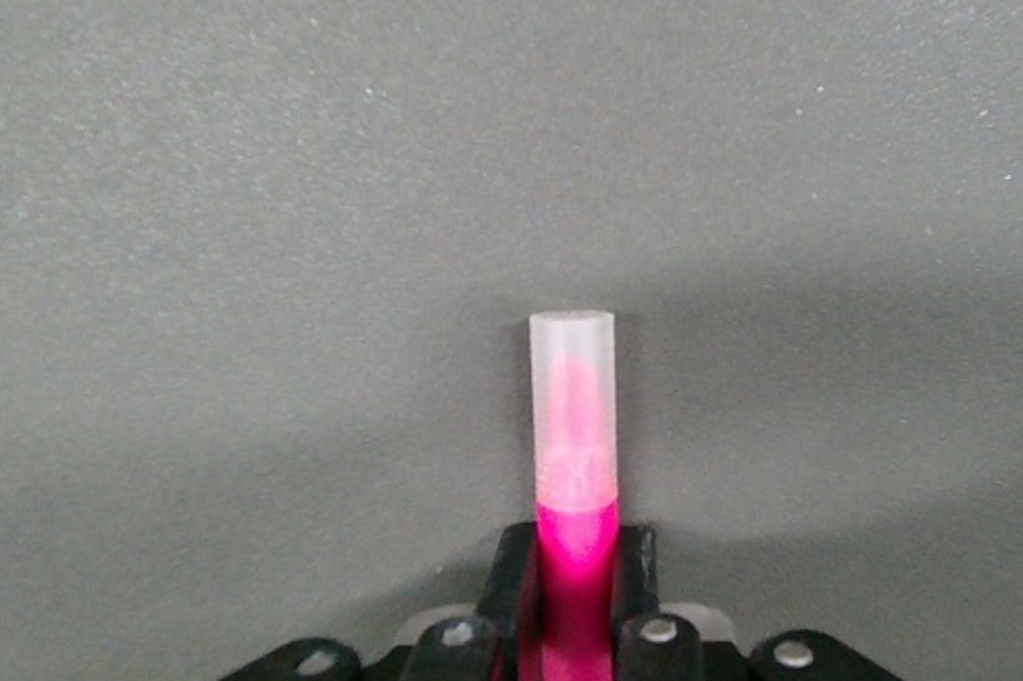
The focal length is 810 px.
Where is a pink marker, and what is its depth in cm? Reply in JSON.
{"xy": [571, 342], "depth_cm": 14.9}
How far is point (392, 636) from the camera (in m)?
0.159
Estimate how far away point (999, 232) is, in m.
0.160
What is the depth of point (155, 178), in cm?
14.8
